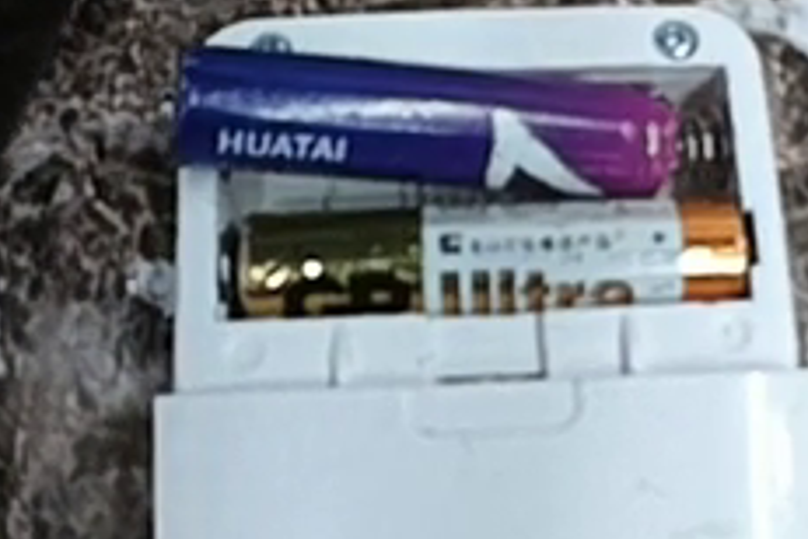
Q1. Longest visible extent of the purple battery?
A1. 42mm.

